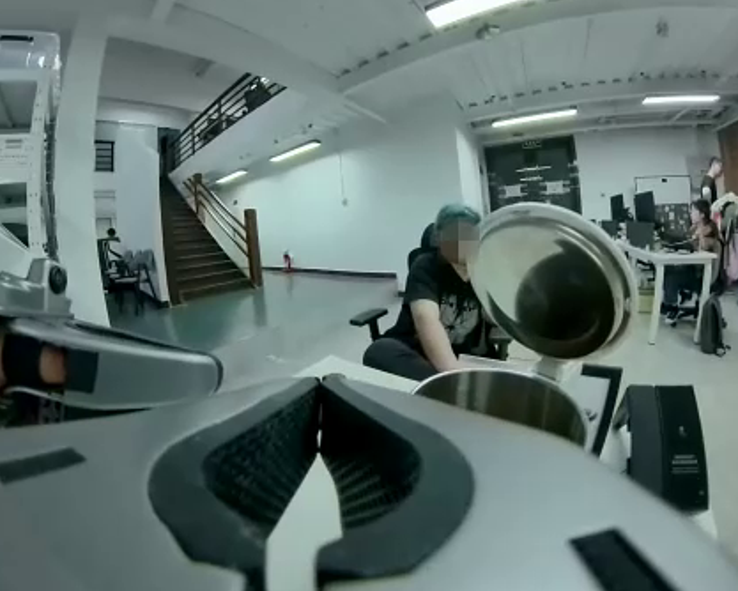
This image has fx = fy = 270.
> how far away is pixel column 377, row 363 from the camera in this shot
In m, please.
That's 0.86 m.
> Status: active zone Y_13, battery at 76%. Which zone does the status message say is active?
The active zone is Y_13.
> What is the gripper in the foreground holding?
The gripper doesn't appear to be holding anything.
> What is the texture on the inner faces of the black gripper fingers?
Ridged or grid-like
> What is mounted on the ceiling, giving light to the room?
Long white light fixtures
